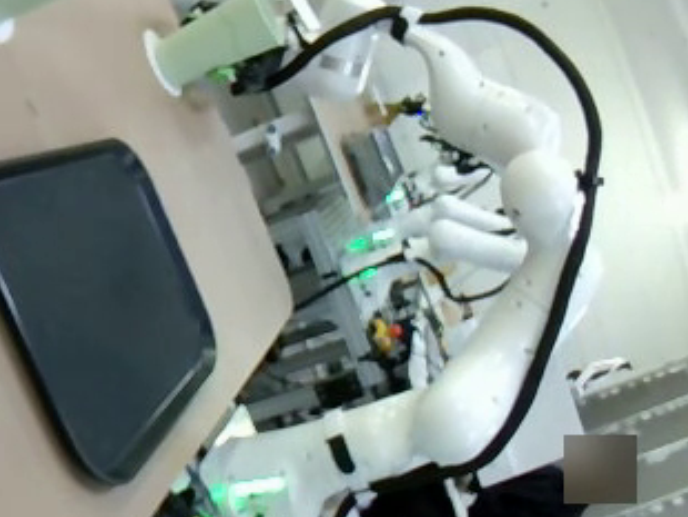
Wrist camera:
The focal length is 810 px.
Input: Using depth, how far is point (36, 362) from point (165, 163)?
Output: 44.2 cm
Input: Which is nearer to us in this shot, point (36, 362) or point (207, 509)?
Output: point (36, 362)
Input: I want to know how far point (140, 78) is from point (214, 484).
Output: 55.5 cm
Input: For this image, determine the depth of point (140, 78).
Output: 95.8 cm
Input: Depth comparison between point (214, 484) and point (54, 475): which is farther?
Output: point (214, 484)
